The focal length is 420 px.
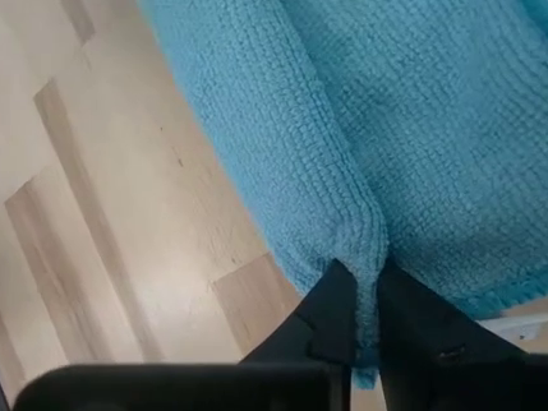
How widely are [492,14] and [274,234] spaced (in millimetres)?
68

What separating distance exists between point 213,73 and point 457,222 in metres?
0.069

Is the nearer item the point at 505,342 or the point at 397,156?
the point at 505,342

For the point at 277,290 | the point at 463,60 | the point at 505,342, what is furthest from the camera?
the point at 277,290

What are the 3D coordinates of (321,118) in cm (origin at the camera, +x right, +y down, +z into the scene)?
(1.1, -2.0, 9.3)

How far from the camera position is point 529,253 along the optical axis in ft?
0.264

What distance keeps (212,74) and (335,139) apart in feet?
0.122

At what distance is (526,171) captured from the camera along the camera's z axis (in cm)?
7.8

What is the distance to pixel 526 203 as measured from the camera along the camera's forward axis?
0.078 metres

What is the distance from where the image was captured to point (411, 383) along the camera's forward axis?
71 millimetres

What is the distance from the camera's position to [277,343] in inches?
2.49

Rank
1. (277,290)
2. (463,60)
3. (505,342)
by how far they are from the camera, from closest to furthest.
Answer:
1. (505,342)
2. (463,60)
3. (277,290)

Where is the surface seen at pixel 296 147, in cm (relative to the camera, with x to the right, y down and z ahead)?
(0.5, -1.3, 9.5)

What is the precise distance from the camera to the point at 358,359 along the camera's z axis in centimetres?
9.3

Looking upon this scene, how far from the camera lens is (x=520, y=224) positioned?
80mm

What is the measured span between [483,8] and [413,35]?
0.015m

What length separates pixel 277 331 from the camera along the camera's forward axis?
6.8 cm

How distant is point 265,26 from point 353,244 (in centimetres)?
5.4

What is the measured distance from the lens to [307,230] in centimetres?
9.8

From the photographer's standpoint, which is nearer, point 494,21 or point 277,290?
point 494,21

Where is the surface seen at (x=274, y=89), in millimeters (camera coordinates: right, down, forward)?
(0, -27, 97)

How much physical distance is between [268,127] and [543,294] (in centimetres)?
7.0
